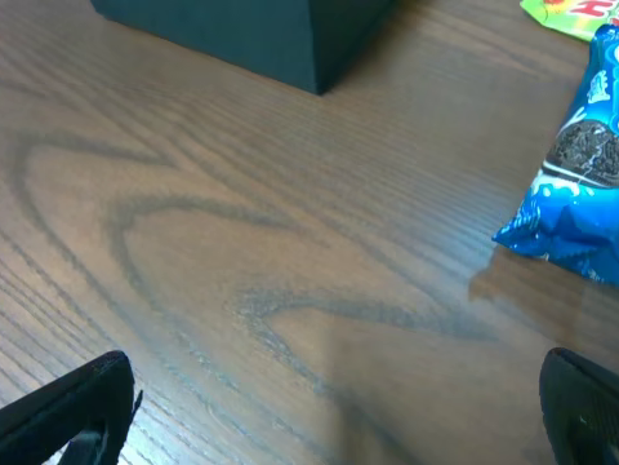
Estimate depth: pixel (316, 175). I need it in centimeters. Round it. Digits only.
24
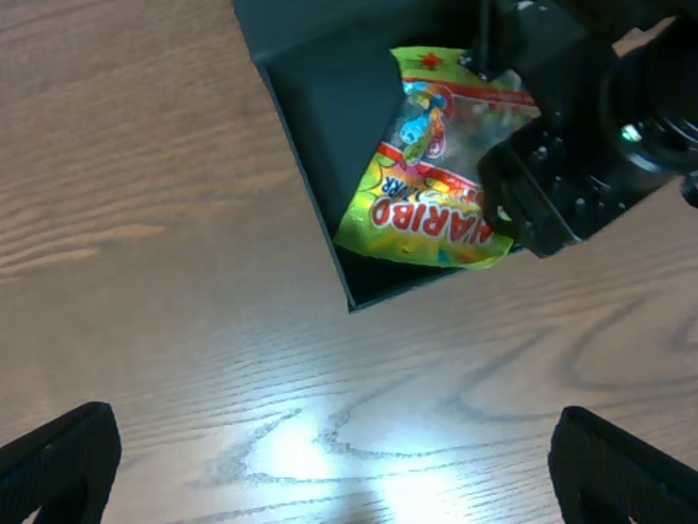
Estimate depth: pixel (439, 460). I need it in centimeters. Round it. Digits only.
41
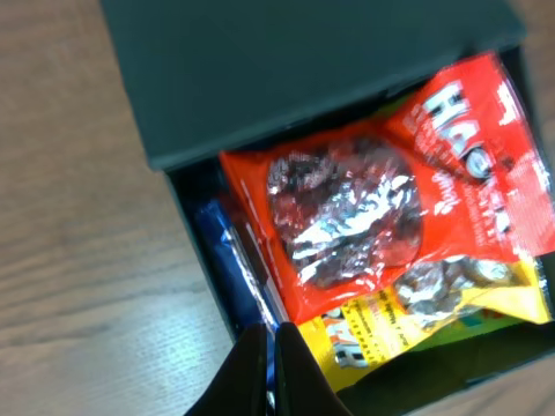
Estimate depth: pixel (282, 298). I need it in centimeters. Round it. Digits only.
21
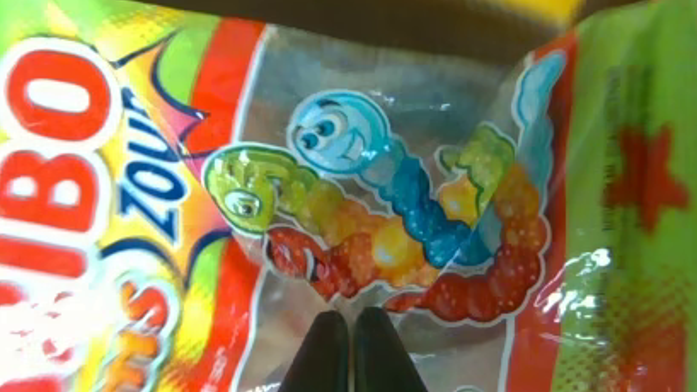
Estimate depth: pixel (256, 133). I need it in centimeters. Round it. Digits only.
11
